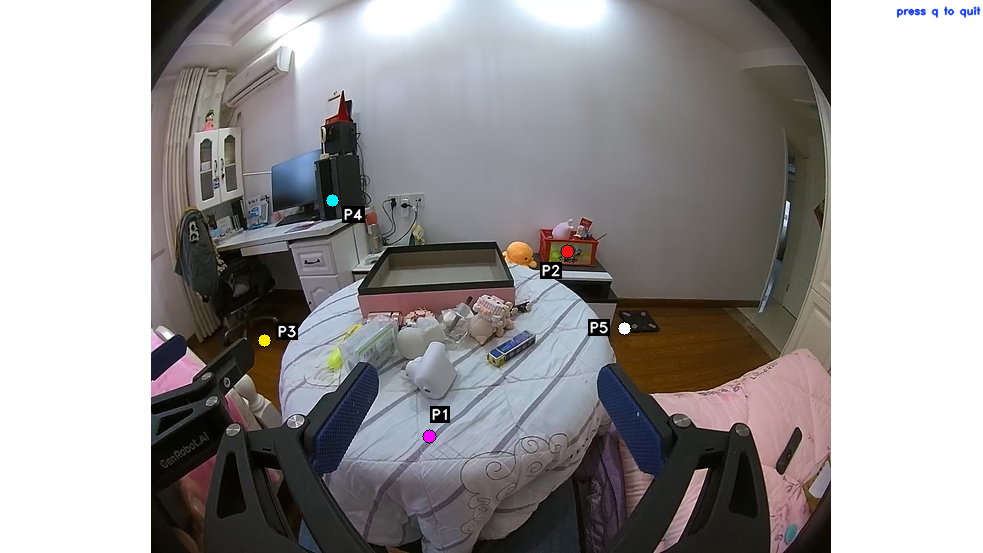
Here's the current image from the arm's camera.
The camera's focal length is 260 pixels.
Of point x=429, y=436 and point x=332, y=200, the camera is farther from point x=332, y=200.
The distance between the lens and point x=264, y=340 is 1.37 metres.
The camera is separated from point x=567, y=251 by 1.45 metres.
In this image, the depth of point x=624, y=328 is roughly 1.58 metres.
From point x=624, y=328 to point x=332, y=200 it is 1.99 metres.
